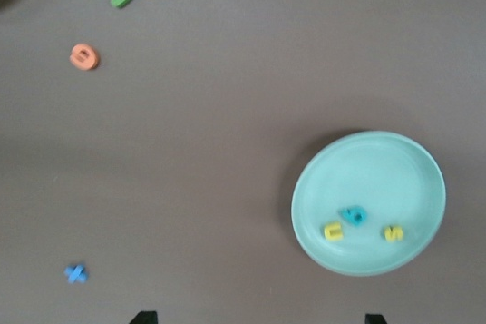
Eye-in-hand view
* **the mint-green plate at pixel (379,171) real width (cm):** 20
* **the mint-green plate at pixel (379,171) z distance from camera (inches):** 18
